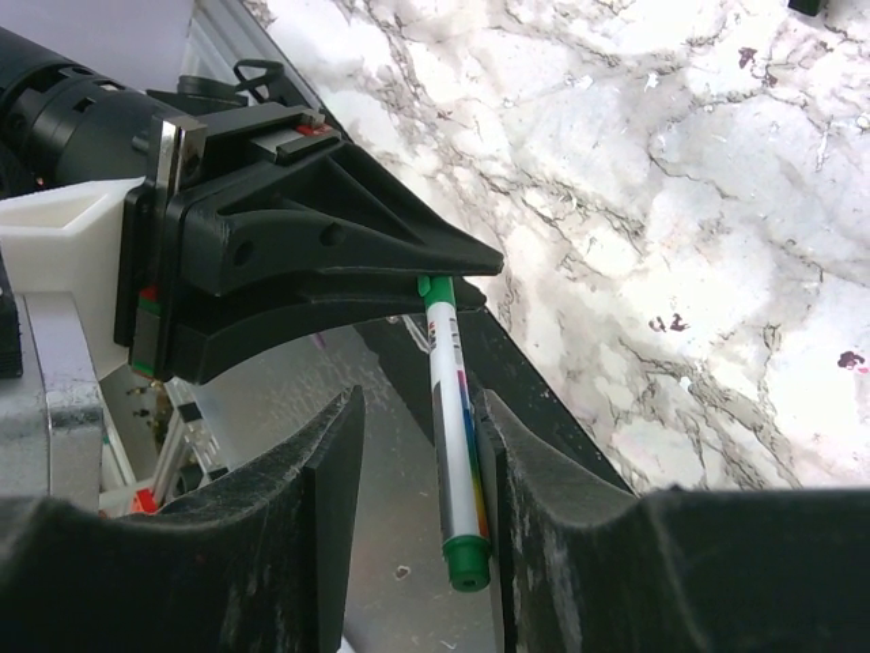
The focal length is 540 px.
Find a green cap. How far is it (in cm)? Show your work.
Position in the image: (466, 551)
Opposite edges: (466, 536), (466, 592)
Apparent span = 592 - 536 = 56 px
Actual span ≈ 1.2 cm
Depth = focal length × actual span / apparent span = 540 × 1.2 / 56 = 11.6 cm
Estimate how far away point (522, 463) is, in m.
0.093
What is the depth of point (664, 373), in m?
0.305
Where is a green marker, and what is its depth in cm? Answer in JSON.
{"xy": [464, 516], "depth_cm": 11.7}
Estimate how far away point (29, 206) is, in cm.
11.7
